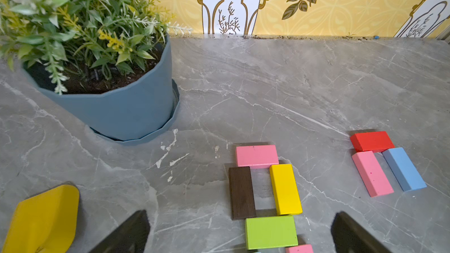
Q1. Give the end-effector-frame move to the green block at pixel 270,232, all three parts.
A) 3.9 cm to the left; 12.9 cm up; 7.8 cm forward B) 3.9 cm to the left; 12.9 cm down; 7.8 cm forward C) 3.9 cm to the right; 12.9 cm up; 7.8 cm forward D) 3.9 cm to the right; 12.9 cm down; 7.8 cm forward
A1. D

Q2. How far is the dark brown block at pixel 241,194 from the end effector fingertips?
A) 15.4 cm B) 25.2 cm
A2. A

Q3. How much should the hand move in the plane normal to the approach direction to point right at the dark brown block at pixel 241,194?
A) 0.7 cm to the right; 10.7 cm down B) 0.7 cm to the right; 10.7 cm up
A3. A

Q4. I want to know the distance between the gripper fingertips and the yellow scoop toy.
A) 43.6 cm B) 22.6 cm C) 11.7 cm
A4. B

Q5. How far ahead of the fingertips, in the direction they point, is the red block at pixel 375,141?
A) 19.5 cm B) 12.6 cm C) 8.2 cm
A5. A

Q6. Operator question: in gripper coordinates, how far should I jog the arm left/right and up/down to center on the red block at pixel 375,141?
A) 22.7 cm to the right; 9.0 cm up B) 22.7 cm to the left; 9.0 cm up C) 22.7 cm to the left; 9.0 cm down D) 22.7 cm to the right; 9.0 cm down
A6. D

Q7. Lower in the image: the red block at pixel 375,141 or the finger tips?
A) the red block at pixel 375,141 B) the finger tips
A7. B

